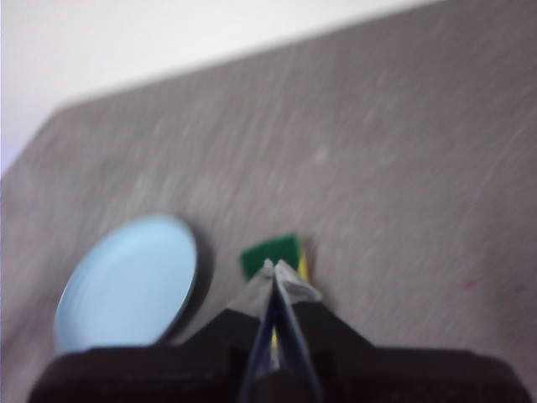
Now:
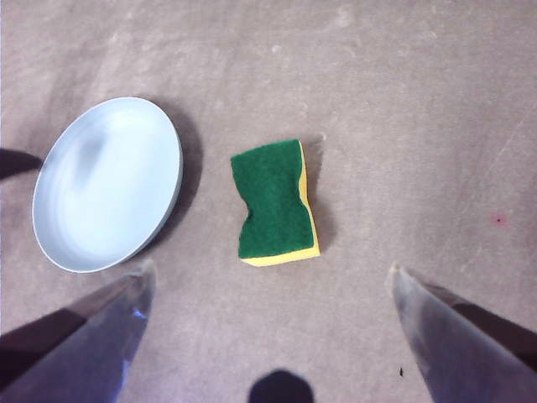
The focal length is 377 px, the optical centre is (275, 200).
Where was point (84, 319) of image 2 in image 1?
on the gripper
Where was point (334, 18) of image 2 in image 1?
[315, 155]
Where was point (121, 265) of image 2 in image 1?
hidden
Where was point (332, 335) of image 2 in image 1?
out of view
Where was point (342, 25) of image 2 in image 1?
[322, 159]
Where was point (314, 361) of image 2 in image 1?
out of view
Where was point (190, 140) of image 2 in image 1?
[205, 248]
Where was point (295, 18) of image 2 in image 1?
[286, 156]
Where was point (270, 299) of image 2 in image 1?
hidden
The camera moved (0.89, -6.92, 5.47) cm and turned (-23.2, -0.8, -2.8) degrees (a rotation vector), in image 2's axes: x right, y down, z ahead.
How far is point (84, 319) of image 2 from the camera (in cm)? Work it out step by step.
In image 1: it moves with the camera, so can't triangulate
Depth ≈ 8.9 cm
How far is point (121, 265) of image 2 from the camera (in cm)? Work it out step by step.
In image 1: hidden, so can't triangulate
Depth ≈ 40.0 cm
